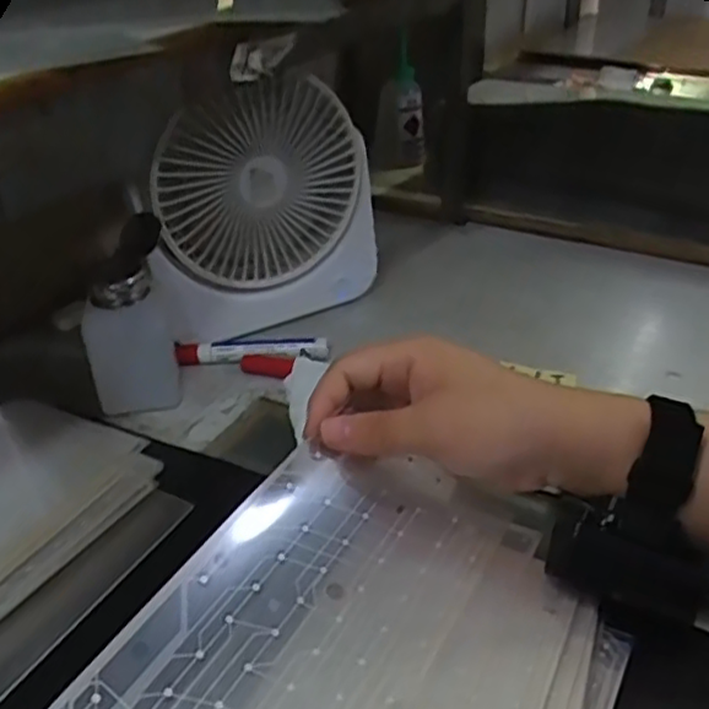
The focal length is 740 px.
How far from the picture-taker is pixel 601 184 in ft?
2.543

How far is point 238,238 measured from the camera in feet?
1.877

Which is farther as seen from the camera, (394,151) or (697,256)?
(394,151)

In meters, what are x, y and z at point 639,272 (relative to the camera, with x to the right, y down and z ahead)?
(0.261, -0.075, 0.682)

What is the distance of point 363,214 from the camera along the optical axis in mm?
602

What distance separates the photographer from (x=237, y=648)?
0.313 m

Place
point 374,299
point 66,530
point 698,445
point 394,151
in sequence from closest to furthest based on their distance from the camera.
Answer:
point 698,445, point 66,530, point 374,299, point 394,151

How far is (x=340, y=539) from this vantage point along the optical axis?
360 millimetres

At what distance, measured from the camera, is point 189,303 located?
56.8 cm

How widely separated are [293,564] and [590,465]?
150 millimetres

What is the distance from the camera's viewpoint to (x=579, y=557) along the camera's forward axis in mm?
351

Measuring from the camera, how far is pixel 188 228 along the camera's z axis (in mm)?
576

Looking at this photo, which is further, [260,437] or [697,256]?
[697,256]

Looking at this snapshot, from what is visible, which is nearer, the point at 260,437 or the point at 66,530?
the point at 66,530

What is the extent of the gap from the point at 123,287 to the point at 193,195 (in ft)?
0.327

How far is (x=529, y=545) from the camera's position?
1.282 feet

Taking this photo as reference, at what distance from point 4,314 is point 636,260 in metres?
0.573

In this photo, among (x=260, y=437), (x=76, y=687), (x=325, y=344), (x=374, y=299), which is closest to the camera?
(x=76, y=687)

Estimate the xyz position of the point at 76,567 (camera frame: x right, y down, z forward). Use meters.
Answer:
(-0.149, 0.114, 0.398)

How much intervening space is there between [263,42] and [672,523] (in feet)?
1.120

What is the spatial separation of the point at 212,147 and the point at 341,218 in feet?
0.399

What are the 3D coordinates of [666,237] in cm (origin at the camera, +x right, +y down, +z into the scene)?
(32.0, -12.0, 76.3)

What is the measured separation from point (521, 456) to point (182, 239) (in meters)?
0.337
